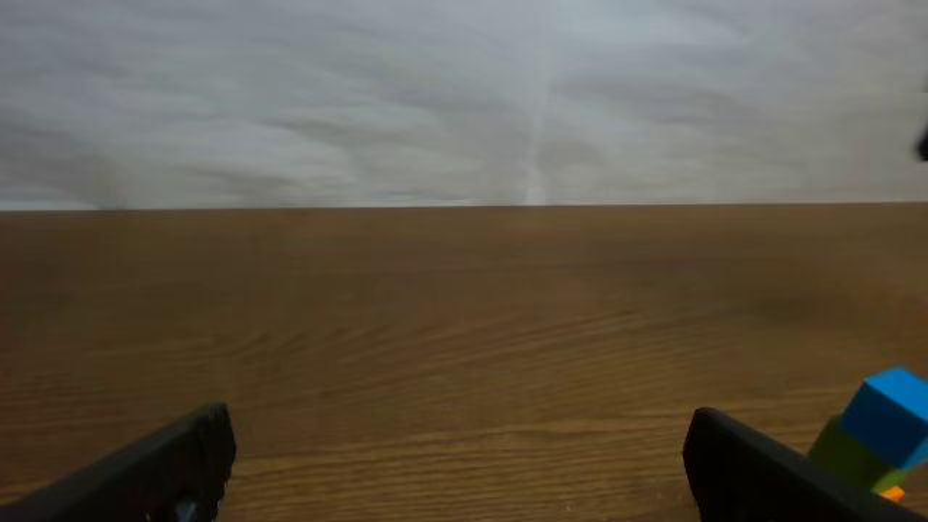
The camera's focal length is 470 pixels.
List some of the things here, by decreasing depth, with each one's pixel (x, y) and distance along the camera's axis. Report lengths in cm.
- green block: [834, 450]; 22.5 cm
- blue cube: [888, 415]; 20.1 cm

